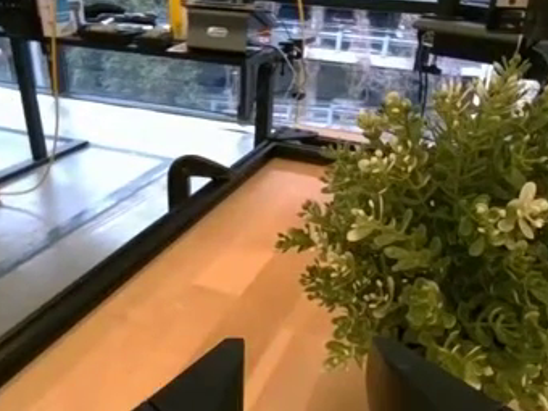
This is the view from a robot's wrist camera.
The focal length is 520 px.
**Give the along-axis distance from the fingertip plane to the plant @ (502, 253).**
96mm from the fingertips.

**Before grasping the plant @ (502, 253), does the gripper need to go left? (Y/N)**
N.

